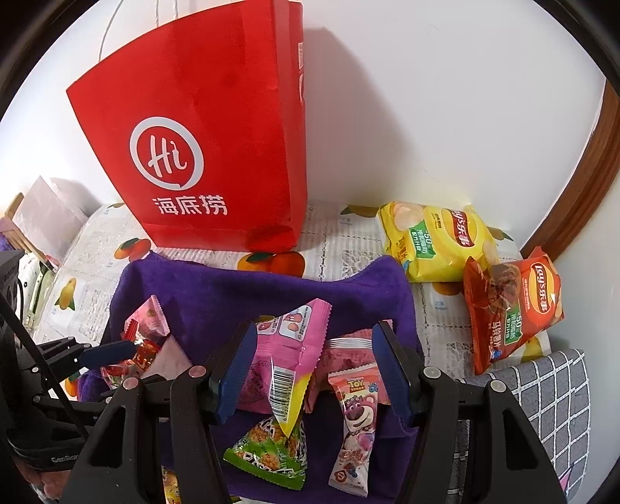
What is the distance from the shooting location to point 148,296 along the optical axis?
0.789ft

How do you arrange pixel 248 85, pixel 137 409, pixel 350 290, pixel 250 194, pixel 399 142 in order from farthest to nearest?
pixel 399 142 → pixel 350 290 → pixel 250 194 → pixel 248 85 → pixel 137 409

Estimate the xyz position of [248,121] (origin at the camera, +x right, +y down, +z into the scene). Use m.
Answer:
(-0.048, -0.102, 0.145)

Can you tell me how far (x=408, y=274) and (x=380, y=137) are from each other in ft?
0.555

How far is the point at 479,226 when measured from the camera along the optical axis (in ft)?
0.868

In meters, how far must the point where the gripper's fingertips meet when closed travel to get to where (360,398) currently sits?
0.069

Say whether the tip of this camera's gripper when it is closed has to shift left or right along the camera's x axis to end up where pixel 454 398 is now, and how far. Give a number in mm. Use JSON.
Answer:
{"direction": "right", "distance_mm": 43}

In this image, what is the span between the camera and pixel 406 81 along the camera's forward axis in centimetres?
19.2

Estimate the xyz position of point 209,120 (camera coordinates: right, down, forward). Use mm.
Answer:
(-78, -105, 141)

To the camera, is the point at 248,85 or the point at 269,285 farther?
the point at 269,285

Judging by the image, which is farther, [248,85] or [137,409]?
[248,85]

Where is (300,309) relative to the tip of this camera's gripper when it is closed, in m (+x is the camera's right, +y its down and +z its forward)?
(-0.013, -0.002, 0.046)

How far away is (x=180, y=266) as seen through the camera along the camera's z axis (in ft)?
0.779

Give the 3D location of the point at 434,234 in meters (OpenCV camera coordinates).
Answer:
(0.135, -0.033, 0.249)

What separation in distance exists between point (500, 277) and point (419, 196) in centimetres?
17.3

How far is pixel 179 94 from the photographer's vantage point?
11.9 centimetres

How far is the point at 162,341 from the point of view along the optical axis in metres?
0.202

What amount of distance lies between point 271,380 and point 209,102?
197 mm

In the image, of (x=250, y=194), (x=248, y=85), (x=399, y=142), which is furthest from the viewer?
(x=399, y=142)

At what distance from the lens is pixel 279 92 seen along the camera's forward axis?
0.128m

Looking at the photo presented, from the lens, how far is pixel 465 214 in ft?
0.878

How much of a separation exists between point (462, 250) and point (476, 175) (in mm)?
129

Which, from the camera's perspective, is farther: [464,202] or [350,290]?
[464,202]

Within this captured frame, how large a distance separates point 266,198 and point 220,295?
11.4cm

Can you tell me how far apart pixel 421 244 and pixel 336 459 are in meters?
0.224

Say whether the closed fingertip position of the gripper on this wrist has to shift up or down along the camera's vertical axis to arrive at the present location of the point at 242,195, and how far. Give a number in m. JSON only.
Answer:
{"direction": "up", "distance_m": 0.098}

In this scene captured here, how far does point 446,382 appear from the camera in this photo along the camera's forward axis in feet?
0.217
